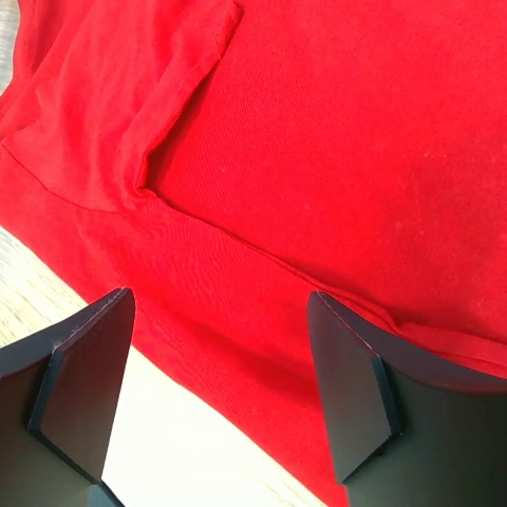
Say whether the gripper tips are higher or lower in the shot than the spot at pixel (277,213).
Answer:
lower
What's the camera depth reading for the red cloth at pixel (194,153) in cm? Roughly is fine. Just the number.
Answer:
25
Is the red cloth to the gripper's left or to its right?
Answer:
left
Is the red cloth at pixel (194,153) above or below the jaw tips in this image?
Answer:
above
